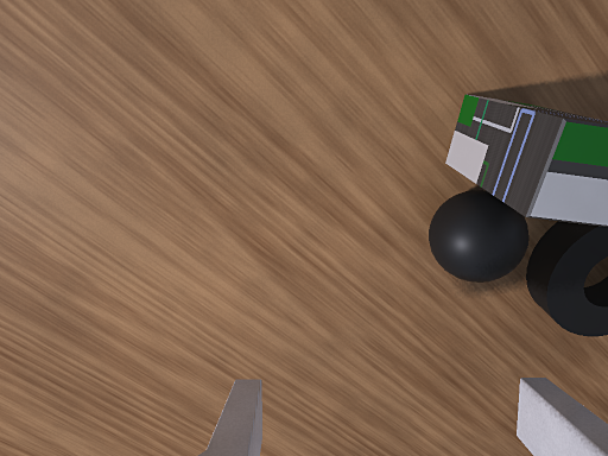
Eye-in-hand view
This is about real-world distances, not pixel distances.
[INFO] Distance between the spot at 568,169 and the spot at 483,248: 0.05 metres
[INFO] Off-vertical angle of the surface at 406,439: 90 deg
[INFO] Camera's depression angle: 66 deg
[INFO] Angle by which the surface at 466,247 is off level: 38 deg
